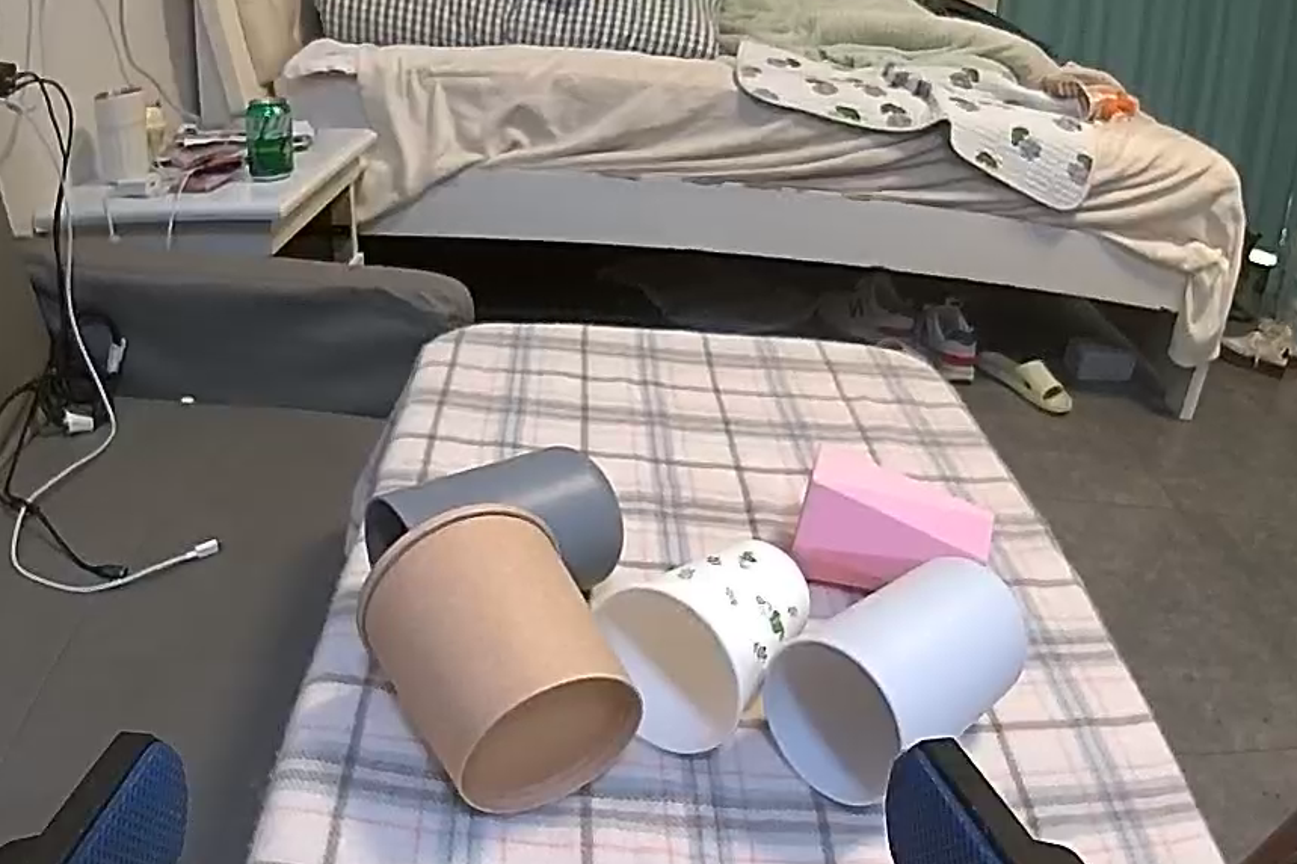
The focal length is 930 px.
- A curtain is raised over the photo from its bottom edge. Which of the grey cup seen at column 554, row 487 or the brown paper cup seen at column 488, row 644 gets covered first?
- the brown paper cup
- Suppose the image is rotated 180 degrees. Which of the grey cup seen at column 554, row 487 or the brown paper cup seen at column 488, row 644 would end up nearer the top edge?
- the brown paper cup
